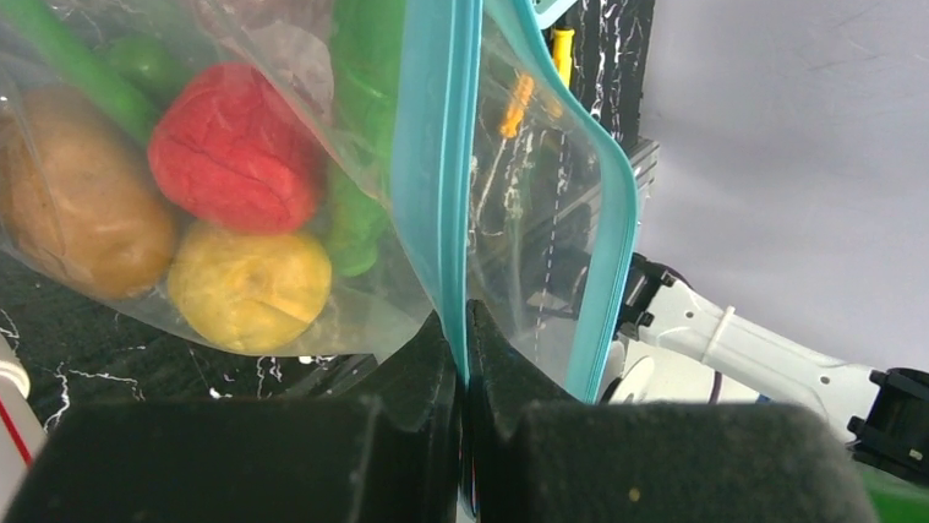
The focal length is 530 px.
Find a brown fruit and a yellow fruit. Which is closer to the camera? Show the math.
Brown fruit: at (72, 206), depth: about 20.5 cm
Yellow fruit: at (250, 289), depth: about 22.7 cm
Depths: 20.5 < 22.7
Closer to the camera: brown fruit
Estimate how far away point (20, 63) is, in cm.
21.0
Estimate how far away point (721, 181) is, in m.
0.740
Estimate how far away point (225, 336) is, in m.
0.232
